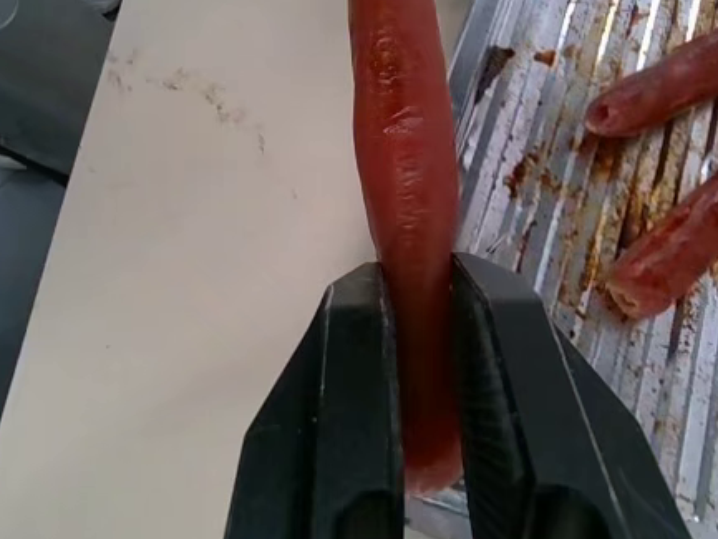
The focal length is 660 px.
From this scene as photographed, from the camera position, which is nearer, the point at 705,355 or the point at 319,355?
the point at 319,355

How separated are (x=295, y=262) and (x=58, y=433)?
0.230 ft

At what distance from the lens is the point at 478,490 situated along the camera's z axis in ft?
0.232

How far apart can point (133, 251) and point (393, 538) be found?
0.133 m

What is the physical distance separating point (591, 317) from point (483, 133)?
0.059 metres

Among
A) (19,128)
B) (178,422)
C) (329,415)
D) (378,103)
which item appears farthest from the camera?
(19,128)

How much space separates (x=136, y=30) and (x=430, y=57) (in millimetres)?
130

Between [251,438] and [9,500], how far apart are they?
0.121m

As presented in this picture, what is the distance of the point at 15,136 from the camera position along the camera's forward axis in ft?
1.295

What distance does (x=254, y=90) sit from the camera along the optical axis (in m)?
0.188

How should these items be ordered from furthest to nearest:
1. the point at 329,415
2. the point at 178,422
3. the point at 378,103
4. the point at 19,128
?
the point at 19,128
the point at 178,422
the point at 378,103
the point at 329,415

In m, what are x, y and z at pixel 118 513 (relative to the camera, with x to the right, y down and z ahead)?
(-0.056, 0.057, 0.158)

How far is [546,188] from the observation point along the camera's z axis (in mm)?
182

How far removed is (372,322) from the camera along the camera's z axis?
0.074m

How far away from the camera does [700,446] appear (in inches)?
6.53

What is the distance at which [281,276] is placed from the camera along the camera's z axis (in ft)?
0.575

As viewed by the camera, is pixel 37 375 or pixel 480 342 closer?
pixel 480 342

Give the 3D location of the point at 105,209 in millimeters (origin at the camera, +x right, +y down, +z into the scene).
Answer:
(-68, -16, 177)

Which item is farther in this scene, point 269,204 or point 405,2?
point 269,204

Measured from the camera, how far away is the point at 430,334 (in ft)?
0.289

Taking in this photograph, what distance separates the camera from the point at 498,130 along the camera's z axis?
18.5 cm

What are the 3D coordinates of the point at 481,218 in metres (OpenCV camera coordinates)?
(0.034, -0.014, 0.179)

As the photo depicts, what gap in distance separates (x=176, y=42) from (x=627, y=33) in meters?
0.138
